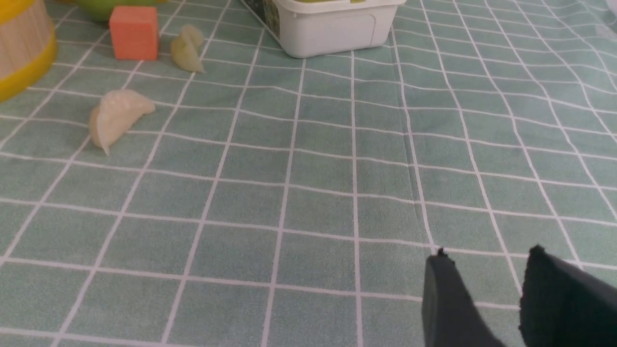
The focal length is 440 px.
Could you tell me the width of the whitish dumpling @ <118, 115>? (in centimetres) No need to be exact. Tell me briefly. Measured across, the whitish dumpling @ <118, 115> comes to 3 cm.
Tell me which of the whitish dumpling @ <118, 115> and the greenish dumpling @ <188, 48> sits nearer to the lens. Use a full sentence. Of the two, the whitish dumpling @ <118, 115> and the greenish dumpling @ <188, 48>, the one nearest the camera is the whitish dumpling.
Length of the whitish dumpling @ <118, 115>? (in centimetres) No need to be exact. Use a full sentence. The actual length of the whitish dumpling @ <118, 115> is close to 5 cm.
